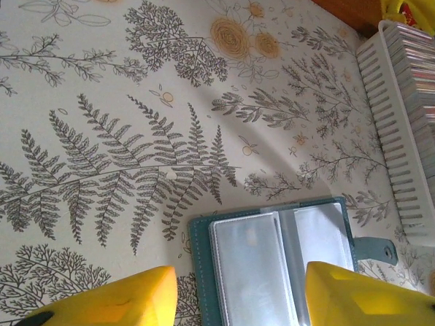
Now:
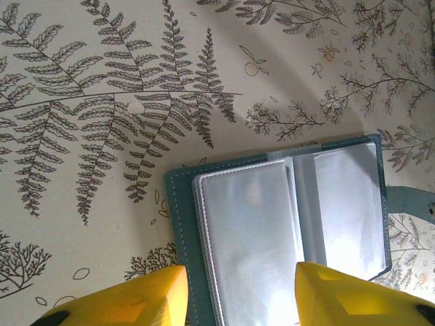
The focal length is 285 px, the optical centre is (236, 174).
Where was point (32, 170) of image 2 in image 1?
[105, 214]
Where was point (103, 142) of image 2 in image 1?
[149, 198]
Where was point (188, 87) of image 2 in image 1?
[205, 163]
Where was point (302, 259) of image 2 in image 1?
[290, 291]
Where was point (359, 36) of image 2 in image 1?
[321, 128]
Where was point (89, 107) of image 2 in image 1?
[142, 174]
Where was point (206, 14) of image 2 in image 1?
[217, 116]
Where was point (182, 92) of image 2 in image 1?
[201, 166]
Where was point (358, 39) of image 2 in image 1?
[321, 130]
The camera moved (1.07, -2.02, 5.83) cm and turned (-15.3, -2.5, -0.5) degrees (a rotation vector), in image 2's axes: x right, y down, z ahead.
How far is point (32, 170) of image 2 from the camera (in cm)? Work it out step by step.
Match in image 1: (105, 214)
Lens distortion: small
Corrected for the turn = (105, 214) rotated by (15.3, 2.5, 0.5) degrees = (120, 136)
Disparity in x = 120 − 32 = 88 px
Pixels from centre = 120 − 236 = -116 px
Depth = (focal length × move right − pixels from centre × move ahead) / disparity = (285 × 1.07 − (-116) × 5.83) / 88 = (304.95 − (-676.28)) / 88 = 981.23 / 88 = 11.2 cm
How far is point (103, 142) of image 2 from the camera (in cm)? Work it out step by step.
Match in image 1: (149, 198)
Lens distortion: small
Corrected for the turn = (149, 198) rotated by (15.3, 2.5, 0.5) degrees = (162, 121)
Disparity in x = 162 − 103 = 59 px
Pixels from centre = 162 − 236 = -74 px
Depth = (focal length × move right − pixels from centre × move ahead) / disparity = (285 × 1.07 − (-74) × 5.83) / 59 = (304.95 − (-431.42)) / 59 = 736.37 / 59 = 12.5 cm
